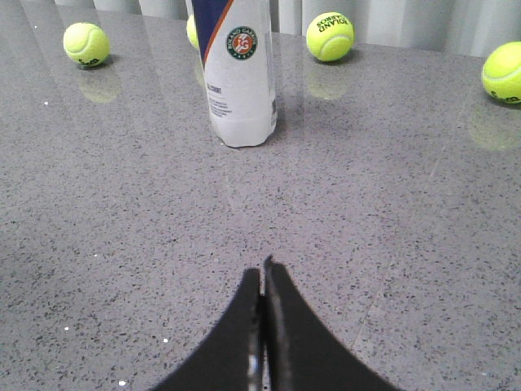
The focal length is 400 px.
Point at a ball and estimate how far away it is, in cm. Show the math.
Pixel: (330, 34)
Edge pixels: (306, 37), (354, 37)
Apparent size = 354 - 306 = 48 px
Real size ≈ 6.8 cm
Distance = focal length · real size / apparent size = 400 · 6.8 / 48 = 56.7 cm
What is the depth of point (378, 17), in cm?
62.6
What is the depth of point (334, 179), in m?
0.384
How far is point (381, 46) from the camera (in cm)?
63.0
